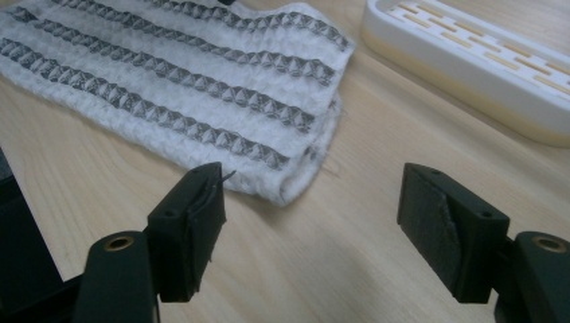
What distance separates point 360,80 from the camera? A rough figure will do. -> 20 centimeters
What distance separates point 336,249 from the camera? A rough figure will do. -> 13 centimeters
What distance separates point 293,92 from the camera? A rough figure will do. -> 17 centimeters
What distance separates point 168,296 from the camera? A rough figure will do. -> 7 centimeters
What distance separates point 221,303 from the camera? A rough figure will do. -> 12 centimeters
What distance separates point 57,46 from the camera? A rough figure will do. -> 22 centimeters
